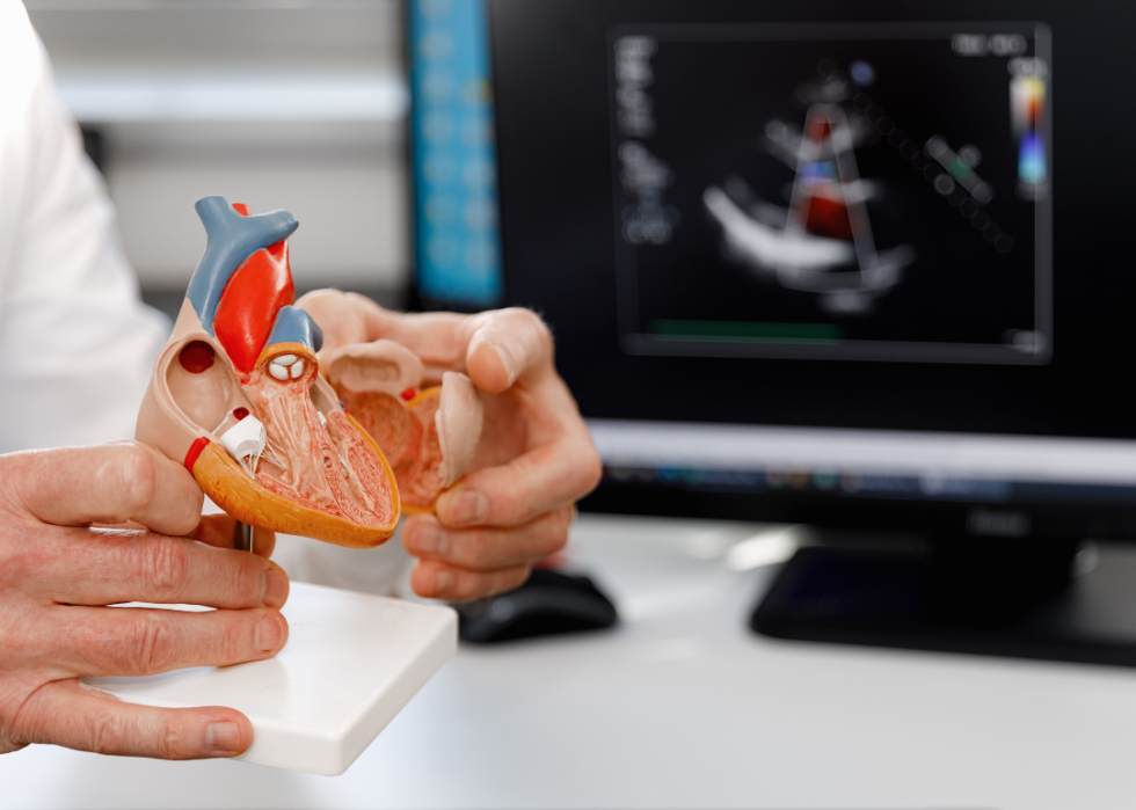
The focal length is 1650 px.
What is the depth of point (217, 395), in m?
0.58
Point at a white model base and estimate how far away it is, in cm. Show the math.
Pixel: (315, 676)
Edge pixels: (82, 679), (454, 641)
Span in the image = sqrt((454 - 82)^2 + (679 - 641)^2) = 374 px
Physical span ≈ 13.4 cm
Distance from the camera = focal length * physical span / span in the image = 1650 * 13.4 / 374 = 59.1 cm
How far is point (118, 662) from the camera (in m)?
0.58
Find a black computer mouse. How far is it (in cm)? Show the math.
Pixel: (537, 610)
Edge pixels: (458, 621), (610, 599)
Span in the image = sqrt((610 - 458)^2 + (621 - 599)^2) = 154 px
Physical span ≈ 7.8 cm
Distance from the camera = focal length * physical span / span in the image = 1650 * 7.8 / 154 = 83.6 cm
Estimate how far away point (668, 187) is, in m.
0.86
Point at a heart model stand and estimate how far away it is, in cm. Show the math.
Pixel: (288, 489)
Edge pixels: (213, 197), (339, 772)
Span in the image = sqrt((339 - 213)^2 + (772 - 197)^2) = 589 px
Physical span ≈ 20.6 cm
Distance from the camera = focal length * physical span / span in the image = 1650 * 20.6 / 589 = 57.7 cm
